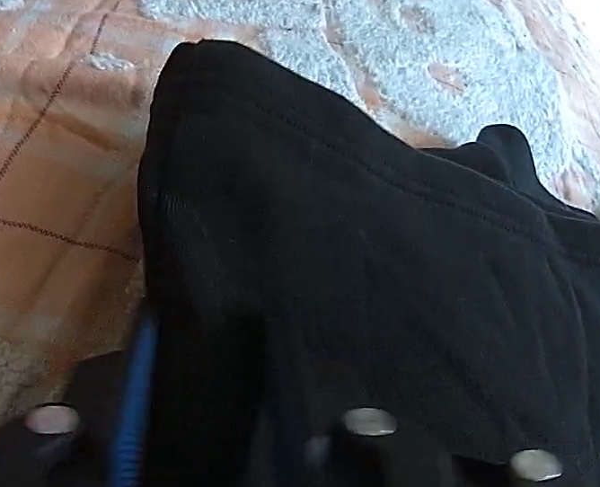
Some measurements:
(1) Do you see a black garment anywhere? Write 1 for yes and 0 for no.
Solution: 1
